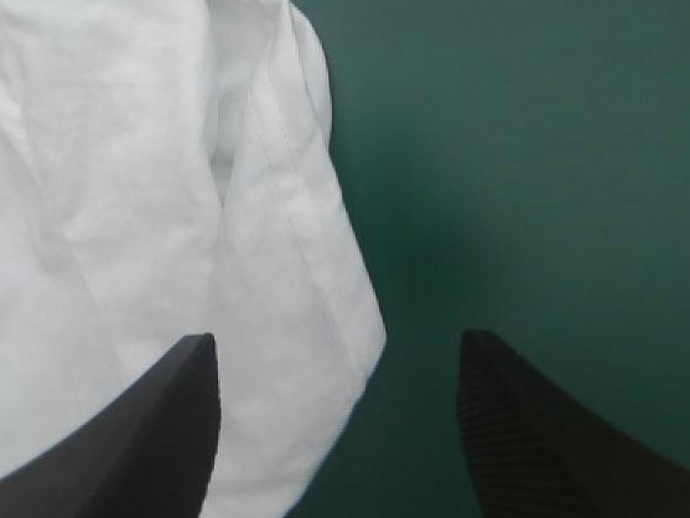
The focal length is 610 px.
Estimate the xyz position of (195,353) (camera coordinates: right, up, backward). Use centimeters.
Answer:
(-2.6, -1.6, -10.8)

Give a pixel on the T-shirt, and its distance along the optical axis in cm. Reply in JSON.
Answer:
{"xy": [78, 170], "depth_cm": 21.0}

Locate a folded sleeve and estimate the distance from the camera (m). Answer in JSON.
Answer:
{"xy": [289, 232], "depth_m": 0.185}

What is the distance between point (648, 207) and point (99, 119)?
0.186 meters

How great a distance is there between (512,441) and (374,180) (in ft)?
0.416

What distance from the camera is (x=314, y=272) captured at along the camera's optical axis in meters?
0.185

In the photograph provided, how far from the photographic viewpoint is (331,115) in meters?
0.202

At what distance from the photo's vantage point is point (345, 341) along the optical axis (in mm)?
188

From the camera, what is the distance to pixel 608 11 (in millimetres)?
197

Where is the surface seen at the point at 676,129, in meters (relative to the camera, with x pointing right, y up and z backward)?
(0.107, 0.042, -0.201)

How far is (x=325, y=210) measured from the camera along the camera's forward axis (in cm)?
18.8

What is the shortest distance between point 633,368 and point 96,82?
20.5cm

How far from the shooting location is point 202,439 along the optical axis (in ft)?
0.363

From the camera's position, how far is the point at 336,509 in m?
0.226

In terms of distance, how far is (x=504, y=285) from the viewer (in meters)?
0.211

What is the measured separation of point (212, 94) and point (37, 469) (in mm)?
149
